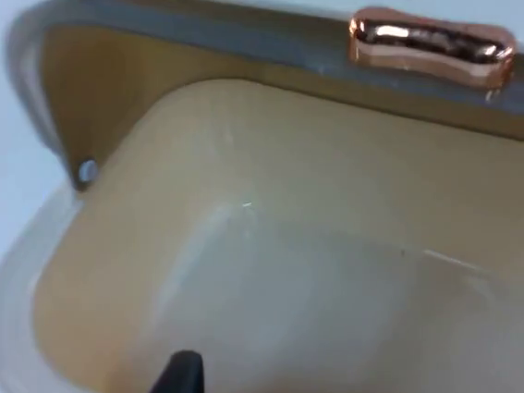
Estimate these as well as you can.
> What's your best estimate of how long the copper handle at column 468, row 55 is?
A: 4.3 centimetres B: 2.5 centimetres
A
> Quick one: depth of the copper handle at column 468, row 55?
A: 7.4 centimetres B: 14.9 centimetres
B
